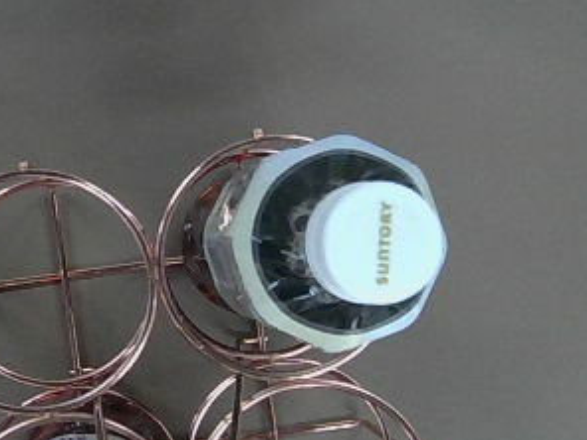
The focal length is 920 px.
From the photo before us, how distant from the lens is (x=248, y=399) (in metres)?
0.43

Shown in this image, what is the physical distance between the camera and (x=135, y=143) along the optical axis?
0.43m

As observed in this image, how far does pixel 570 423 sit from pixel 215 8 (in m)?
0.26

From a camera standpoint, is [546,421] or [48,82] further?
[546,421]

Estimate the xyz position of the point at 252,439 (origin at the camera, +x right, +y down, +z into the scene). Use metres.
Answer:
(-0.019, 0.103, 0.430)

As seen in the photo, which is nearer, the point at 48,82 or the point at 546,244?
the point at 48,82

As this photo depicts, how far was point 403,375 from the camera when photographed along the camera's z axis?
0.45m

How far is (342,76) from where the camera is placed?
0.44 m

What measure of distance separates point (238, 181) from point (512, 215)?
7.77 inches

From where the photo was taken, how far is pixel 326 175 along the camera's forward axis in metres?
0.25

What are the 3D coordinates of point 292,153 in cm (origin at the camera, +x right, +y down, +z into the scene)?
(-0.1, -1.9, 26.3)

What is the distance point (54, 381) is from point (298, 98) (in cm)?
17.4

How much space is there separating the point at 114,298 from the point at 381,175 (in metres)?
0.20

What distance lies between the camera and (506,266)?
1.484ft

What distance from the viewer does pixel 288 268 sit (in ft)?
0.82

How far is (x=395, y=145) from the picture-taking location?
445 mm

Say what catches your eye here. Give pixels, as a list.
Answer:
- copper wire basket (54, 294)

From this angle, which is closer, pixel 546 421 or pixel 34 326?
pixel 34 326
